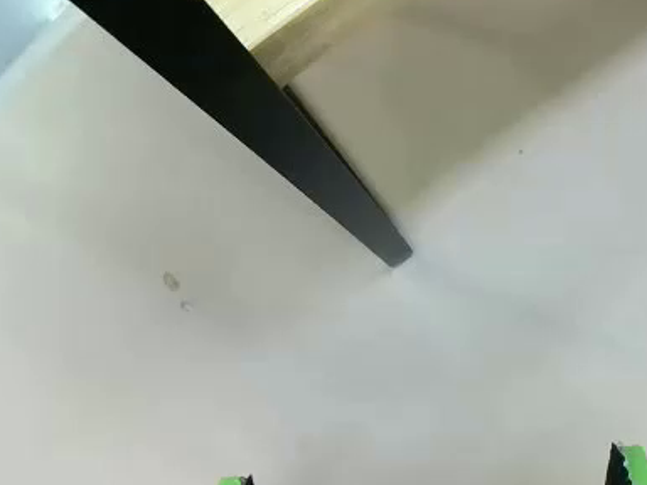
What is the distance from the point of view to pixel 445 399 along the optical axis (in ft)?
0.744

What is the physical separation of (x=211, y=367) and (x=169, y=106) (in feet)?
0.410

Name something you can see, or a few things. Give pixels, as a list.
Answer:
- shelf leg (351, 214)

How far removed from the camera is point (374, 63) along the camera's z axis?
262mm

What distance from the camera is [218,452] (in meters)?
0.247

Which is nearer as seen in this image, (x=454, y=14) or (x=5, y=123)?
(x=454, y=14)

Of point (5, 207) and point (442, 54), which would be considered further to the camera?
point (5, 207)

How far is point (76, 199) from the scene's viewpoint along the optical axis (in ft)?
0.954

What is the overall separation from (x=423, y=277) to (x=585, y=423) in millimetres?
86

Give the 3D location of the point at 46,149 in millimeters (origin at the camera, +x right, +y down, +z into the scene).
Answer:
(-148, -52, 303)

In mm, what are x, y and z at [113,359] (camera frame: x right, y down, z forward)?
(-98, 52, 268)

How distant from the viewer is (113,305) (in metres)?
0.273

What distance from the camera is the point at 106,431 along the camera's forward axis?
26.3 cm

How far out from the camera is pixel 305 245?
0.254 meters

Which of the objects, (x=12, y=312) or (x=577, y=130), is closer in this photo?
(x=577, y=130)

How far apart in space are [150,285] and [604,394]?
198 millimetres

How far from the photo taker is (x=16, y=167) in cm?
30.7

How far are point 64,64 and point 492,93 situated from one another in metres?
0.227
